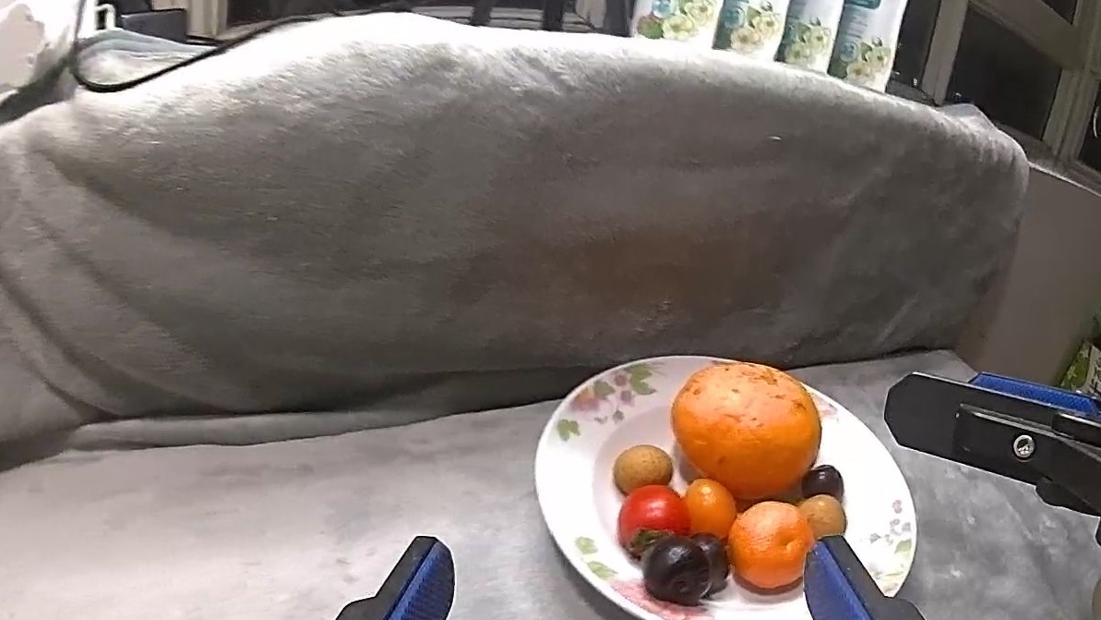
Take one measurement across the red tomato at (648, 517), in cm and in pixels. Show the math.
Actual size ≈ 3.1 cm
Edges: (617, 531), (684, 502)
Size in pixels = √((684 − 617)² + (531 − 502)²) = 73 px
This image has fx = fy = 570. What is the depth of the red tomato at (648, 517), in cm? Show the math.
Distance from the camera = focal length × actual size / size in pixels = 570 × 3.1 / 73 = 24.2 cm
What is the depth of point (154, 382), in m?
0.225
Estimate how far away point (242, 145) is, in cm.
17.6
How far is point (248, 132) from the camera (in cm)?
17.5
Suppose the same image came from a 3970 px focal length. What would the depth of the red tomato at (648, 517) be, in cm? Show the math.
Distance from the camera = focal length × actual size / size in pixels = 3970 × 3.1 / 73 = 168.6 cm
